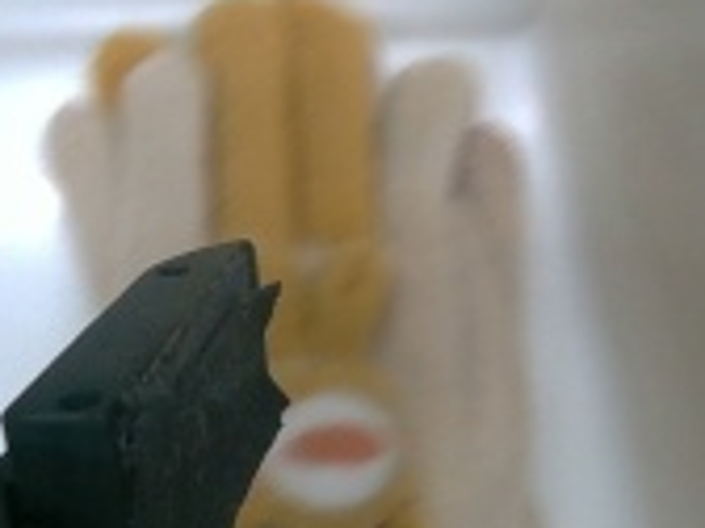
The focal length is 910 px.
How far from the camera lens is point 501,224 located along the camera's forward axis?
0.754ft

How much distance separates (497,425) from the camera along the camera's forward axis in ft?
0.71

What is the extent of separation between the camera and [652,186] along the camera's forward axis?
23.7 cm

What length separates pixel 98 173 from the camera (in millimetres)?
227

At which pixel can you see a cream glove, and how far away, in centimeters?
(451, 509), 20.9 centimeters

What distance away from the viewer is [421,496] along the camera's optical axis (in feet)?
0.68

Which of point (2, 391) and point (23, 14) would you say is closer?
point (2, 391)

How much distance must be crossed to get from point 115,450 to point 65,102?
0.595 ft

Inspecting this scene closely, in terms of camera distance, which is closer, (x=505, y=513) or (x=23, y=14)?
(x=505, y=513)

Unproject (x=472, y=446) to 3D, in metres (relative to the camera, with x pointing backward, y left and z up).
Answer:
(-0.214, -0.029, -0.044)

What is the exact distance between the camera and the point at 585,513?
0.702 ft

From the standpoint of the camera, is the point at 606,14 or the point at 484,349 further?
the point at 606,14

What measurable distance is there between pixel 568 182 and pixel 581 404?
2.31 inches

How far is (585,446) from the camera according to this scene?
21.8cm

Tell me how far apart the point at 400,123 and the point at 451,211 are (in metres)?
0.03

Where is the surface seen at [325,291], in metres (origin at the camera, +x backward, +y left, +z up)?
(-0.214, 0.005, -0.007)

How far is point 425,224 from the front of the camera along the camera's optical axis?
0.22 metres

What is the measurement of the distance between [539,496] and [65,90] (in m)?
0.15
